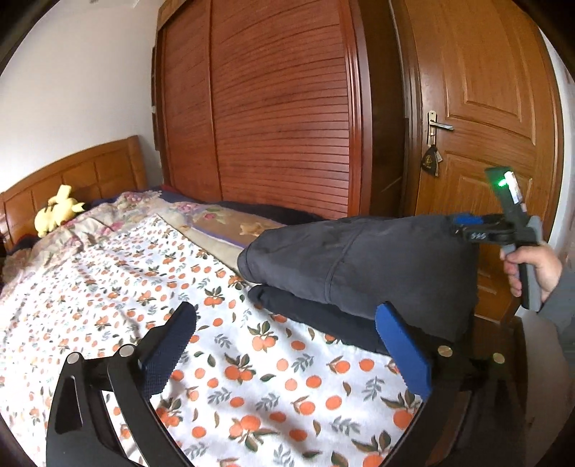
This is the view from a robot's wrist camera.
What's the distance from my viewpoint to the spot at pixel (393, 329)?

9.1cm

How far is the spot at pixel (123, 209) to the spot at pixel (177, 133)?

61.4cm

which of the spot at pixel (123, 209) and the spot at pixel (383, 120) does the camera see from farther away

the spot at pixel (123, 209)

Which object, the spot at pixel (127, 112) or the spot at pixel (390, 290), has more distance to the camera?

the spot at pixel (127, 112)

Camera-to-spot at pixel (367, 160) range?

53.8cm

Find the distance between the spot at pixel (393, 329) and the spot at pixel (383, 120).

67.8cm

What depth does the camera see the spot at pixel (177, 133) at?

118.0cm

